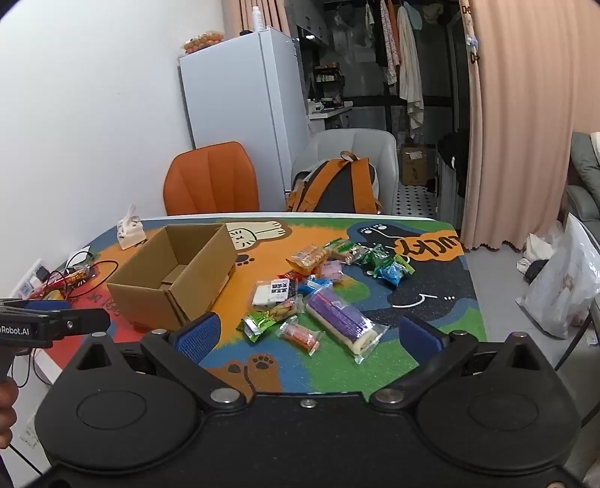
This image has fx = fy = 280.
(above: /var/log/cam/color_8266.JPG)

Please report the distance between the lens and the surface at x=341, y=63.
281.7 cm

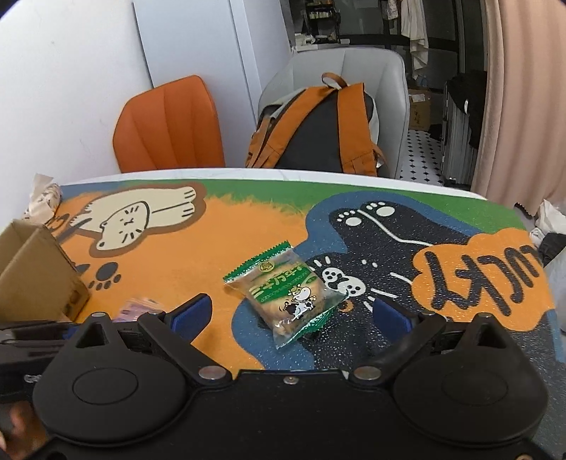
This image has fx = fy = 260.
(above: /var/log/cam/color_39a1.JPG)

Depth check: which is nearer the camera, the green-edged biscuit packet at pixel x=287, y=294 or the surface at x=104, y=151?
the green-edged biscuit packet at pixel x=287, y=294

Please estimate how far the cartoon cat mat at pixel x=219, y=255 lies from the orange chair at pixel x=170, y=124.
89.9 cm

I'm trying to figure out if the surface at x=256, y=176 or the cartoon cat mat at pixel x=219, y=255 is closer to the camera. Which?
the cartoon cat mat at pixel x=219, y=255

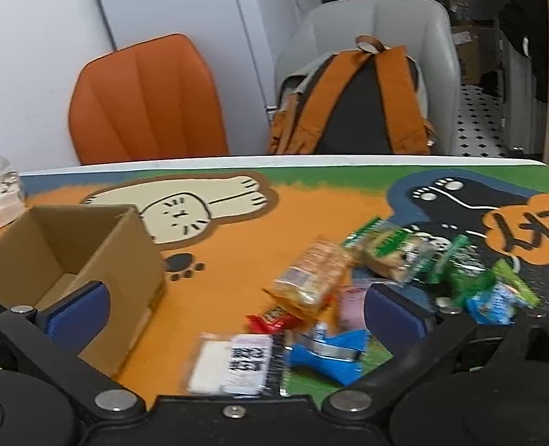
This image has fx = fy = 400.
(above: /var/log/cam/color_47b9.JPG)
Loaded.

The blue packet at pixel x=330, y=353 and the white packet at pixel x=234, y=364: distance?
6.8 cm

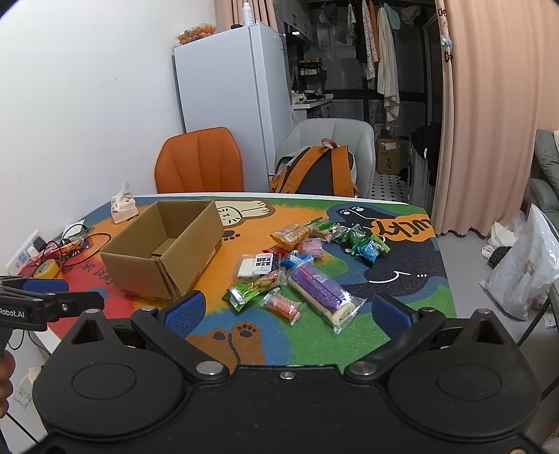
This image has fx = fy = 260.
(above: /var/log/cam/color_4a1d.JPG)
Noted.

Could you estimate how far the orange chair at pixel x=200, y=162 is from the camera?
129.3 cm

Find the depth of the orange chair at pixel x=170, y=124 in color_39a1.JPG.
91.1 cm

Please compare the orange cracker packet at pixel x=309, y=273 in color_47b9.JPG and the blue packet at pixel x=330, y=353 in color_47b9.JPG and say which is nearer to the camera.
the blue packet

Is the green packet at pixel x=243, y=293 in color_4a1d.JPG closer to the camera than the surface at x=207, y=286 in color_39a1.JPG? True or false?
false

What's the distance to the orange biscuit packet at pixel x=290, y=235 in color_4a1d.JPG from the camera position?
47.2 cm

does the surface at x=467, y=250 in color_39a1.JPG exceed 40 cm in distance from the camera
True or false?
false

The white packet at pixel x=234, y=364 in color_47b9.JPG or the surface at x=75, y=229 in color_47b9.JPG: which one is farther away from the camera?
the surface at x=75, y=229 in color_47b9.JPG

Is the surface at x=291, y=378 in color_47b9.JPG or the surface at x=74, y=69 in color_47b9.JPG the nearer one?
the surface at x=291, y=378 in color_47b9.JPG

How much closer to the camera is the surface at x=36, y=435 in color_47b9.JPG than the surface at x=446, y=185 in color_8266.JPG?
166.7 cm

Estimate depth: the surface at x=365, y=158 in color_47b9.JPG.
52.3 cm

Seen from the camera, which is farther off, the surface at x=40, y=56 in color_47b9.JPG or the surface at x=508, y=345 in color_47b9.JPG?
the surface at x=40, y=56 in color_47b9.JPG

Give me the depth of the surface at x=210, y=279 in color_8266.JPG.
43.4 cm

